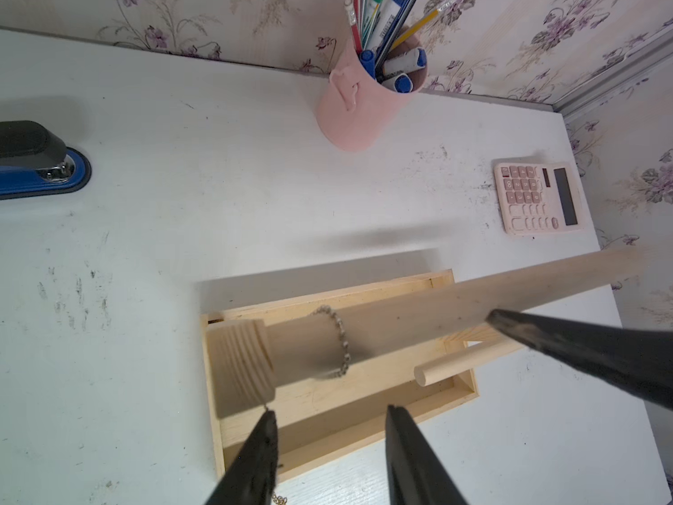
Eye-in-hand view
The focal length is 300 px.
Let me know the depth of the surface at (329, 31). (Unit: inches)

Roughly 15 in.

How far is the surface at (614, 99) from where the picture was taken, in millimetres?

Around 601 mm.

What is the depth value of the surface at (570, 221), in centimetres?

That's 51 cm.

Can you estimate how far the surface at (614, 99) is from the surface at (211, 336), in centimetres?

Just about 84 cm.

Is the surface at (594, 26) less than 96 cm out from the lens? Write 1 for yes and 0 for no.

1

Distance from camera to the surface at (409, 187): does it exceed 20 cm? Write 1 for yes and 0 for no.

1

